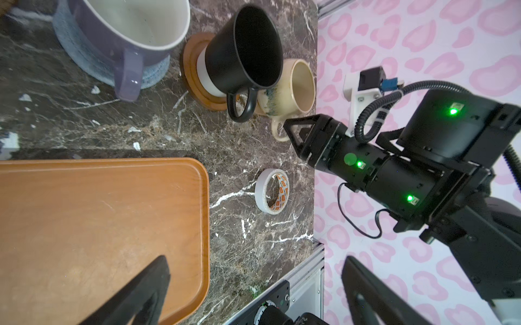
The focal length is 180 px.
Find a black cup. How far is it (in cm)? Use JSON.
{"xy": [247, 51], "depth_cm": 26.9}
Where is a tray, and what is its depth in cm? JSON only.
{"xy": [93, 217], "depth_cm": 20.0}
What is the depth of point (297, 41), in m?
0.47
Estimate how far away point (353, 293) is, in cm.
8.4
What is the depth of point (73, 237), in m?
0.19
